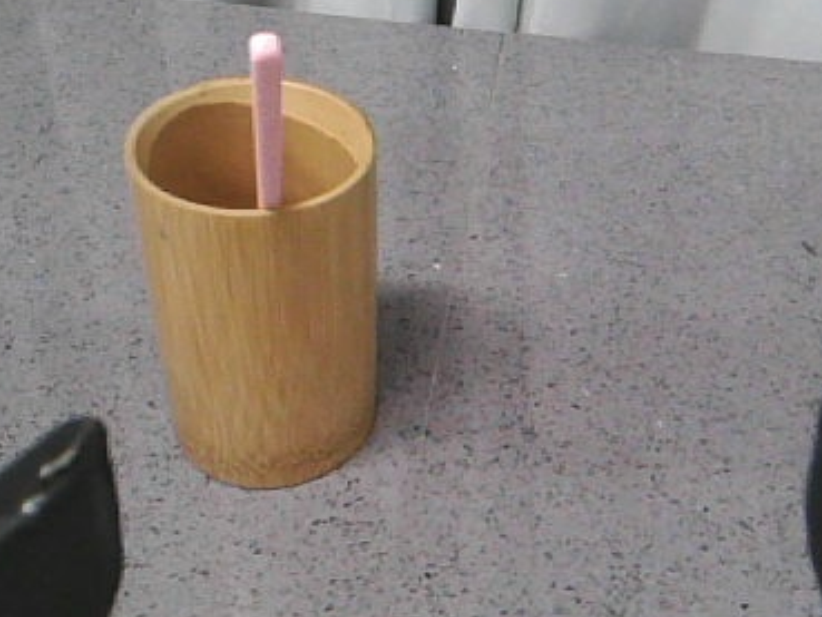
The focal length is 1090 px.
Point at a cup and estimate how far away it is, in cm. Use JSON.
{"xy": [263, 292], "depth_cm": 34.4}
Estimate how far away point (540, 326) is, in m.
0.483
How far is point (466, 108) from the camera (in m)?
0.624
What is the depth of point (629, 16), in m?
0.705
